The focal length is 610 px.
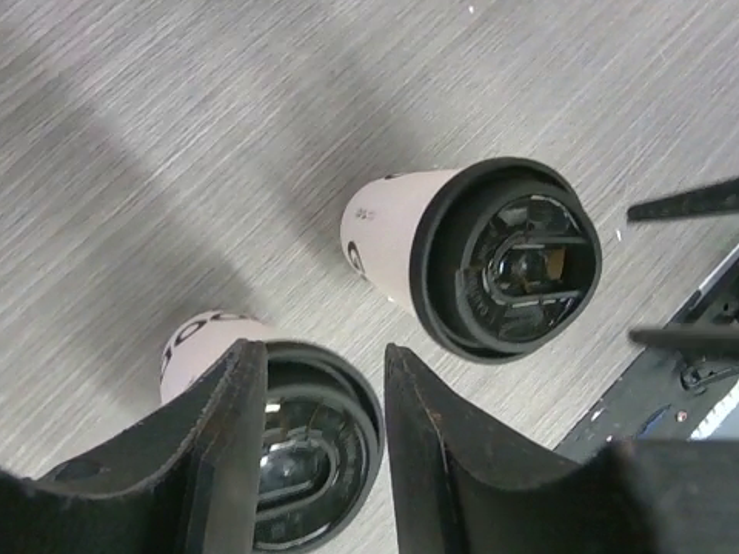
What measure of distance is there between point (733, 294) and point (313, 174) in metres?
0.371

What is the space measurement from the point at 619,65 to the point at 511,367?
0.215m

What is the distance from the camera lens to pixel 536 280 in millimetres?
257

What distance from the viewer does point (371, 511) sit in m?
0.392

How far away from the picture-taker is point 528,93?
1.249 feet

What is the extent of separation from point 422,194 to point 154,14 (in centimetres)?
15.2

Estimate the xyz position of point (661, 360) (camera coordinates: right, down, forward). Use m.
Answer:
(0.229, 0.066, 0.486)

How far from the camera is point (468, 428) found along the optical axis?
89mm

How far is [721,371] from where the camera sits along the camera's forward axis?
509mm

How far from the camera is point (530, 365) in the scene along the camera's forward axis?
428 mm

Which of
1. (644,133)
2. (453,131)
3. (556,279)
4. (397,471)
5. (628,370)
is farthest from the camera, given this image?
(628,370)

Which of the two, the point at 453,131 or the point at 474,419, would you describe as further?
the point at 453,131

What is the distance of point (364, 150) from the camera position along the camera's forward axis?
0.339 meters

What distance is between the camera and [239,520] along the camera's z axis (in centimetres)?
10.5

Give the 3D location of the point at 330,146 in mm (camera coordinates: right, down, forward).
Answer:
(-22, -71, 329)

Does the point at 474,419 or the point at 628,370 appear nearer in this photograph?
the point at 474,419

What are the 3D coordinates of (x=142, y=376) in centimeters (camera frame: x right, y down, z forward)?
(-11.8, 5.2, 30.8)

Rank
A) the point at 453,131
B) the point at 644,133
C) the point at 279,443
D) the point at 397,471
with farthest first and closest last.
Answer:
the point at 644,133, the point at 453,131, the point at 279,443, the point at 397,471

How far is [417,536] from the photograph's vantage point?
9.2 centimetres

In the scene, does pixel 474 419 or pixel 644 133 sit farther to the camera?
pixel 644 133

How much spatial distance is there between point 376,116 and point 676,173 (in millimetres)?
251

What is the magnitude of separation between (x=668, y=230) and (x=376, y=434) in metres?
0.330

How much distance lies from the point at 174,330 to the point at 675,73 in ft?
1.248
